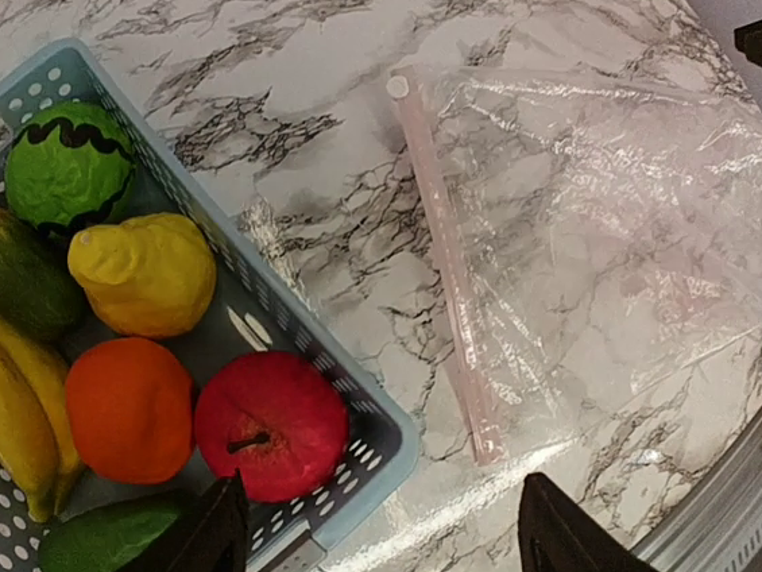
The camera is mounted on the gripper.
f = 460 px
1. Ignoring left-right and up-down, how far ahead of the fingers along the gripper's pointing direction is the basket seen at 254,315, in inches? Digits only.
6.3
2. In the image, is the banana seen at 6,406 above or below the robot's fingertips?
above
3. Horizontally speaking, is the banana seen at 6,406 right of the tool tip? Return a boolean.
false
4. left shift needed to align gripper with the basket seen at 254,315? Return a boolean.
true
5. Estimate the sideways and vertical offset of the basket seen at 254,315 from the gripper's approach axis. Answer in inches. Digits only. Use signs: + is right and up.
-2.9, -1.9
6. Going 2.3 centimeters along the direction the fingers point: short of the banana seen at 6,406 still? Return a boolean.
true
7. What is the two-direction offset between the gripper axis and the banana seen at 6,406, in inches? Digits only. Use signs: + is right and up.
-7.2, -1.8
